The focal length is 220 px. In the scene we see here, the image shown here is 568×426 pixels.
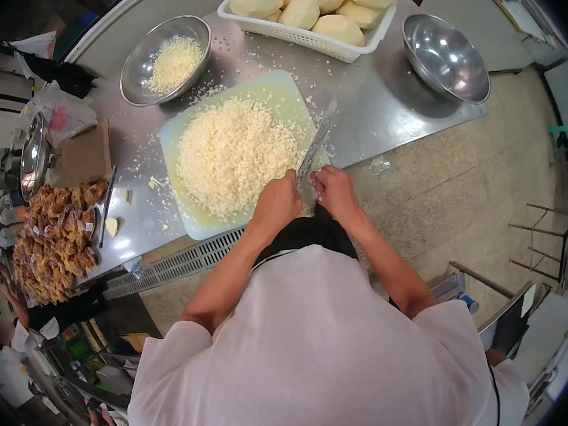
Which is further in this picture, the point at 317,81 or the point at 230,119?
the point at 317,81

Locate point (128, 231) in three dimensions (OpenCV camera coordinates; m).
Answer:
(-0.514, 0.063, 0.586)

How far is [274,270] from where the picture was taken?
36.9 cm

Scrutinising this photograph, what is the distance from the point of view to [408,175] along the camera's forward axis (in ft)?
4.473

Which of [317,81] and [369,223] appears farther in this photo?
[317,81]

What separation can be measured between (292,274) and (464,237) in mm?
1889

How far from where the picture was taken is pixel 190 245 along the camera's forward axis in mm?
1540

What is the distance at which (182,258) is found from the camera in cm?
158.7

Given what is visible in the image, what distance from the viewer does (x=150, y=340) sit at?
267mm

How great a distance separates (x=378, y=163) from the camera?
1387 mm

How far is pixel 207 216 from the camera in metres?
0.517

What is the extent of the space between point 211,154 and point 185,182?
11.4 cm

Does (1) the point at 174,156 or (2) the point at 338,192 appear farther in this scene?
(1) the point at 174,156

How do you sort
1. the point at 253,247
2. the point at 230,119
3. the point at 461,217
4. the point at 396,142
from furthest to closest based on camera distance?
the point at 461,217 → the point at 396,142 → the point at 230,119 → the point at 253,247

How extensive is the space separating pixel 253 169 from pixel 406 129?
41.5 centimetres

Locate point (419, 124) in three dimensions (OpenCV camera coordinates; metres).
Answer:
(0.379, -0.245, 0.484)

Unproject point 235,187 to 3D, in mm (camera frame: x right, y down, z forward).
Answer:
(-110, -57, 483)

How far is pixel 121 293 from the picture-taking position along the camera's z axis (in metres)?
1.743

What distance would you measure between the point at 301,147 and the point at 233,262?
0.293 metres

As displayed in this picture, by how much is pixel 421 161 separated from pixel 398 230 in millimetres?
554

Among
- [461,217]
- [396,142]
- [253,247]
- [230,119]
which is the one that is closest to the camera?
[253,247]

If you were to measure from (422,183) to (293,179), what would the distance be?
1.402m

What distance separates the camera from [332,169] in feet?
1.411
